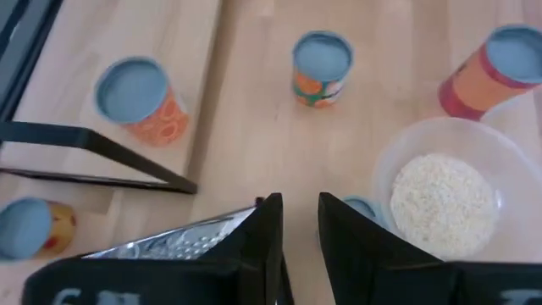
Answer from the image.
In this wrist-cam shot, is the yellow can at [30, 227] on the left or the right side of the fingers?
I'm going with left.
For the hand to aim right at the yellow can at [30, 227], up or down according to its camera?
I'd say down.
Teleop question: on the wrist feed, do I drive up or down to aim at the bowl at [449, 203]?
Down, toward the bowl at [449, 203].
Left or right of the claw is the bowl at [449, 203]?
Pretty sure it's right.
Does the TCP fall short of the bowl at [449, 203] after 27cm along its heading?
No
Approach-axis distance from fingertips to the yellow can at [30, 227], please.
About 13.3cm along the axis.
